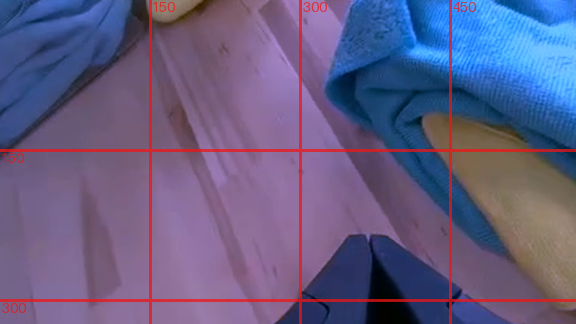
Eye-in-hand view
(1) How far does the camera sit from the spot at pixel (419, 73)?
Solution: Approx. 8.7 inches
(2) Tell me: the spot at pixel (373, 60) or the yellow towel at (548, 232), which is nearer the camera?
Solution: The yellow towel at (548, 232)
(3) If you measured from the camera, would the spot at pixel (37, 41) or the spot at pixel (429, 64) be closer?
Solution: The spot at pixel (429, 64)
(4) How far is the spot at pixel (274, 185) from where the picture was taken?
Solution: Approx. 11.7 inches
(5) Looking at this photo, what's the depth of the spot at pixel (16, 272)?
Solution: Approx. 15.3 inches
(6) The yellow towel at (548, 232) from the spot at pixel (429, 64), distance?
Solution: Approx. 3.6 inches
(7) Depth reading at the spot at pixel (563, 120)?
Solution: Approx. 7.0 inches
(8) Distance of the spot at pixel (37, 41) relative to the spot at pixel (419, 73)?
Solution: Approx. 12.1 inches
